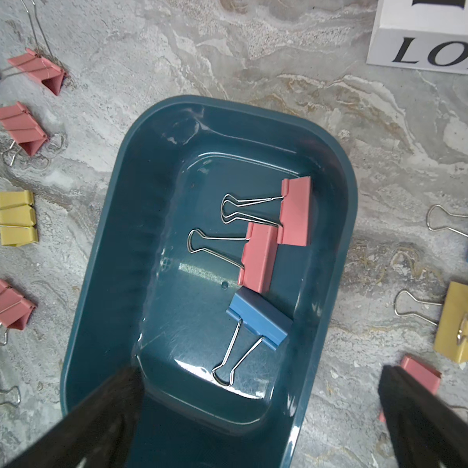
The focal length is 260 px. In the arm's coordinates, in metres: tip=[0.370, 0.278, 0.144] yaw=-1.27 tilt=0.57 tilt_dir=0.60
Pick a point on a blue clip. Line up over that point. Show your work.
Blue clip: at (257, 320)
Going straight down, the gripper lands at: (292, 309)
Error right in the picture: about -0.026 m
Error up in the picture: about -0.008 m
Picture right, in the arm's axes = (cos(yaw), sin(yaw)) = (cos(-1.27), sin(-1.27)) = (0.296, -0.955)
Picture up, in the arm's axes = (-sin(yaw), cos(yaw)) = (0.955, 0.296)
Move = error right * picture right + error up * picture up = -0.026 * (0.296, -0.955) + (-0.008) * (0.955, 0.296) = (-0.015, 0.022) m
New position = tip + move = (0.370, 0.278) + (-0.015, 0.022) = (0.355, 0.300) m
Distance to move = sqrt((-0.015)^2 + 0.022^2) = 0.027 m
Lined up to begin with (within 0.02 m)? 0.027 >= 0.02, so no
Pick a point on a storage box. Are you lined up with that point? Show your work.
Storage box: at (94, 284)
Going straight down, the gripper lands at: (292, 309)
Error right in the picture: about -0.136 m
Error up in the picture: about 0.021 m
Picture right, in the arm's axes = (cos(yaw), sin(yaw)) = (cos(-1.27), sin(-1.27)) = (0.296, -0.955)
Picture up, in the arm's axes = (-sin(yaw), cos(yaw)) = (0.955, 0.296)
Move = error right * picture right + error up * picture up = -0.136 * (0.296, -0.955) + 0.021 * (0.955, 0.296) = (-0.020, 0.136) m
New position = tip + move = (0.370, 0.278) + (-0.020, 0.136) = (0.350, 0.414) m
Distance to move = sqrt((-0.020)^2 + 0.136^2) = 0.137 m
Lined up (within 0.02 m)? 0.137 >= 0.02, so no
